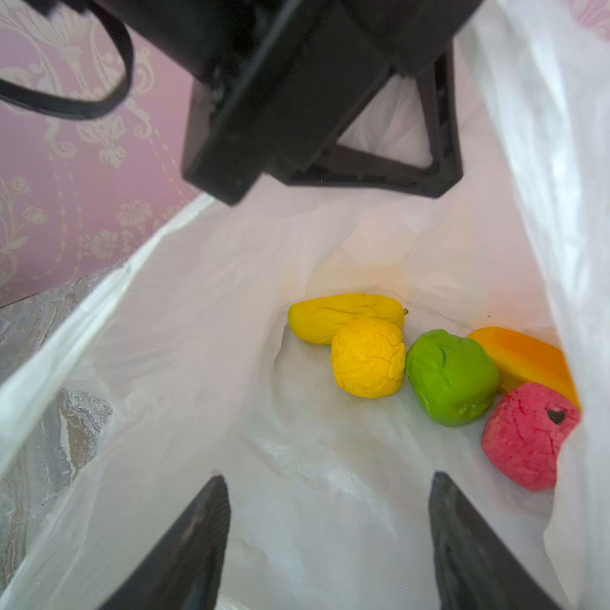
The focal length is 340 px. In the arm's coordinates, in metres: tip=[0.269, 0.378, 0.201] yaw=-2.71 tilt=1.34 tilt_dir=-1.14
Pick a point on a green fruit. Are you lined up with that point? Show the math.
Green fruit: pixel (451, 369)
Going straight down, the gripper lands: below the picture
Error right in the picture ≈ 0.101 m
Error up in the picture ≈ 0.136 m
Picture right, in the arm's axes = (cos(yaw), sin(yaw)) = (cos(-2.71), sin(-2.71)) = (-0.908, -0.418)
Picture up, in the arm's axes = (-sin(yaw), cos(yaw)) = (0.418, -0.908)
Move = error right × picture right + error up × picture up = 0.101 × (-0.908, -0.418) + 0.136 × (0.418, -0.908) = (-0.035, -0.166) m
Goal = tip + move = (0.269, 0.378) + (-0.035, -0.166) = (0.234, 0.212) m
Distance to move = √((-0.035)² + (-0.166)²) = 0.170 m
Lined up (within 0.02 m)? 0.170 ≥ 0.02, so no
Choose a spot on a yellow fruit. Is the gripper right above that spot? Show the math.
Yellow fruit: pixel (369, 346)
Going straight down, the gripper lands: below the picture
Error right in the picture ≈ 0.038 m
Error up in the picture ≈ 0.160 m
Picture right, in the arm's axes = (cos(yaw), sin(yaw)) = (cos(-2.71), sin(-2.71)) = (-0.908, -0.418)
Picture up, in the arm's axes = (-sin(yaw), cos(yaw)) = (0.418, -0.908)
Move = error right × picture right + error up × picture up = 0.038 × (-0.908, -0.418) + 0.160 × (0.418, -0.908) = (0.032, -0.161) m
Goal = tip + move = (0.269, 0.378) + (0.032, -0.161) = (0.301, 0.217) m
Distance to move = √(0.032² + (-0.161)²) = 0.164 m
Lined up (within 0.02 m)? 0.164 ≥ 0.02, so no
